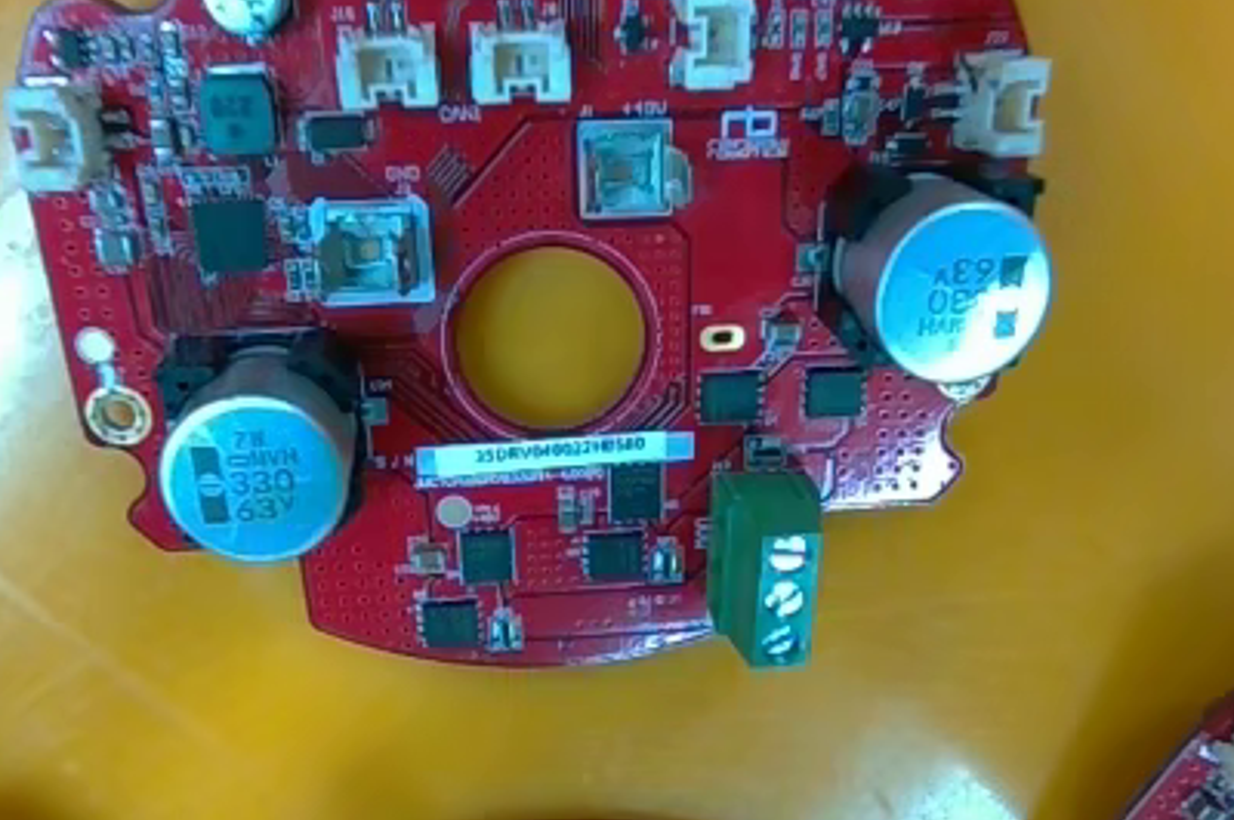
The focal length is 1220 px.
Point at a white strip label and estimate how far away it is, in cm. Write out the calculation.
Pixel: (553, 454)
Edges: (417, 468), (693, 444)
Span in pixels = √((693 − 417)² + (468 − 444)²) = 277 px
True span ≈ 2.8 cm
Depth = focal length × true span / span in pixels = 1220 × 2.8 / 277 = 12.3 cm
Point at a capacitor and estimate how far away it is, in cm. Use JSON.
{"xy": [254, 473], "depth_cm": 10.3}
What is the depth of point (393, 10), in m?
0.10
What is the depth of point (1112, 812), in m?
0.15
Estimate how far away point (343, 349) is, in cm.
11.4
